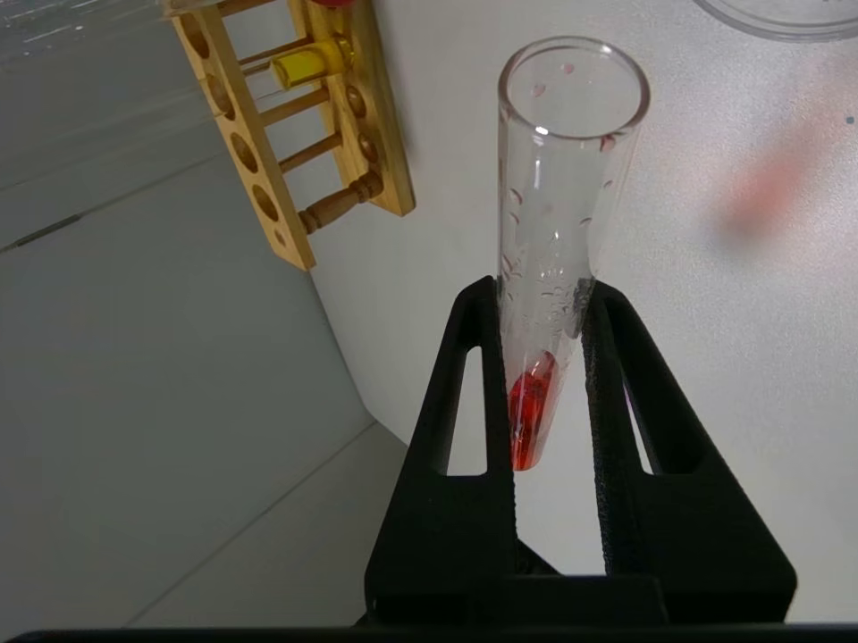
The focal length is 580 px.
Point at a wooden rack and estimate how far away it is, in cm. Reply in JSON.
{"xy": [350, 95], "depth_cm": 33.9}
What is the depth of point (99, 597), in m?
0.58
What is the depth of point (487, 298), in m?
0.13
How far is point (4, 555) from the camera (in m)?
0.50
